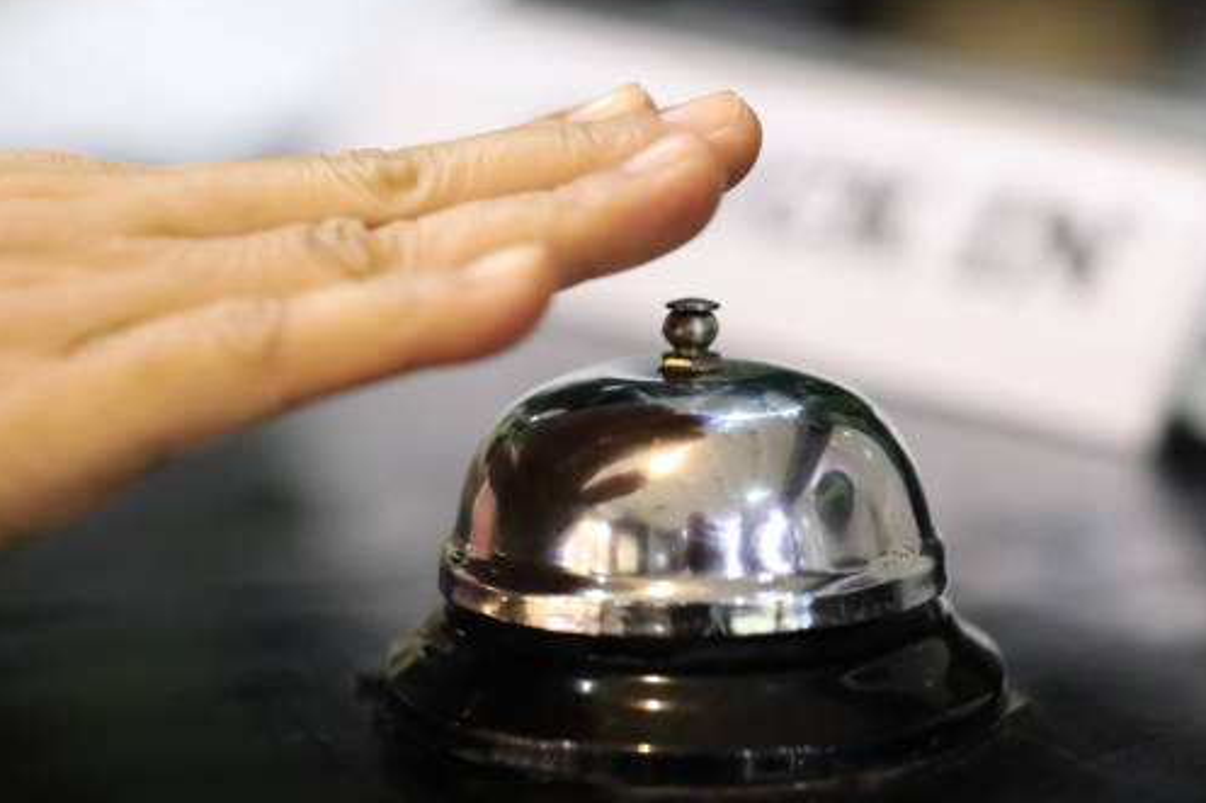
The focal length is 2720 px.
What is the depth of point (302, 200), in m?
0.405
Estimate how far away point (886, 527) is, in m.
0.383
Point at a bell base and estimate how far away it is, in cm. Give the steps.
Pixel: (695, 702)
Opposite edges: (384, 702), (1005, 697)
Apparent size = sqrt((1005 - 384)^2 + (702 - 697)^2) = 621 px
Real size: about 8.4 cm
Depth = focal length * real size / apparent size = 2720 * 8.4 / 621 = 36.8 cm
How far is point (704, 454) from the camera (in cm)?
37.4
